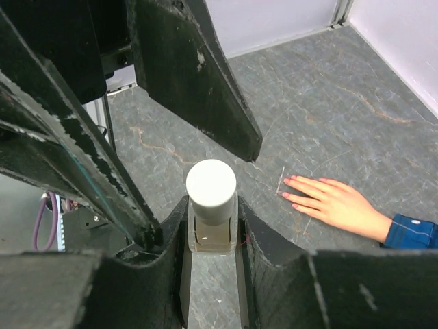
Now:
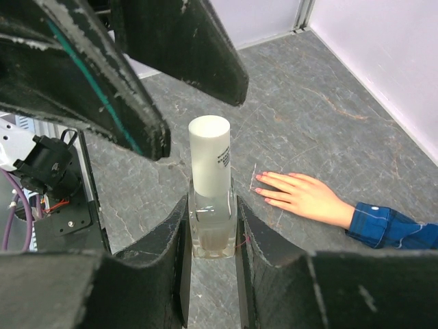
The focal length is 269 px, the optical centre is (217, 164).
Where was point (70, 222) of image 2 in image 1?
[96, 217]
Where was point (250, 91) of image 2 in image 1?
[282, 90]
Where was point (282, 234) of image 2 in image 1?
[310, 242]
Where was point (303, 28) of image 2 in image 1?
[341, 23]
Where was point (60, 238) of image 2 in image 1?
[86, 232]
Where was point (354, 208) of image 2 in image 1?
[391, 220]
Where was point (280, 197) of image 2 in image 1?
[309, 203]
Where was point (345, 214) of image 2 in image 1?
[380, 227]
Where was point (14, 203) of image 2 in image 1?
[45, 195]
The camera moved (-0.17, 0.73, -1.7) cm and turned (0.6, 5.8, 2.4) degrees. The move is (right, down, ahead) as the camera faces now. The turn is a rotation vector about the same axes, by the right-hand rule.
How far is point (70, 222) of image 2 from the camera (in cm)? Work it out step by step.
Same point in image 1: (96, 217)
Lens distortion: small
With the camera's turn undone = (96, 217) rotated by (-0.6, -5.8, -2.4) degrees = (64, 229)
Shift in y = 229 - 222 = 7 px, too small to triangulate
Depth by eye ~ 50.3 cm
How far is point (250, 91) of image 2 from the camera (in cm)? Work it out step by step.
Same point in image 1: (282, 90)
Lens distortion: small
With the camera's turn undone = (282, 90) rotated by (-0.6, -5.8, -2.4) degrees = (251, 92)
Shift in x = 251 - 250 = 1 px, too small to triangulate
Depth by eye ~ 68.3 cm
